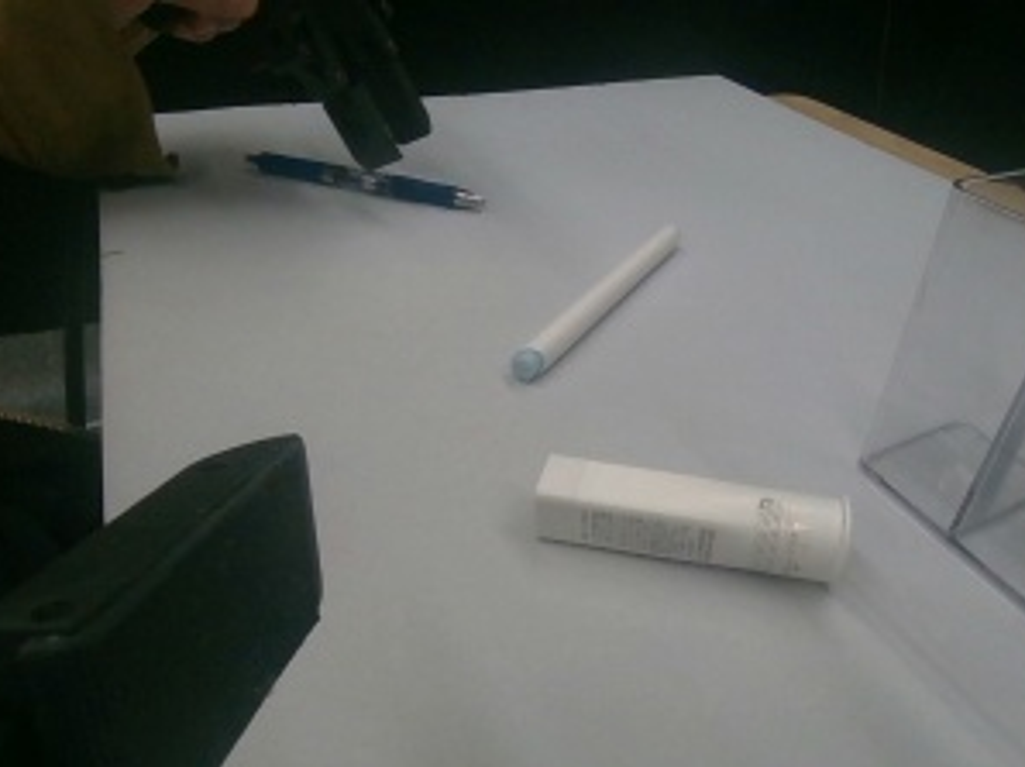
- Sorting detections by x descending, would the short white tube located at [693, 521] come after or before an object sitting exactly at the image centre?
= before
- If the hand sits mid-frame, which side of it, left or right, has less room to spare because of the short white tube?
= right
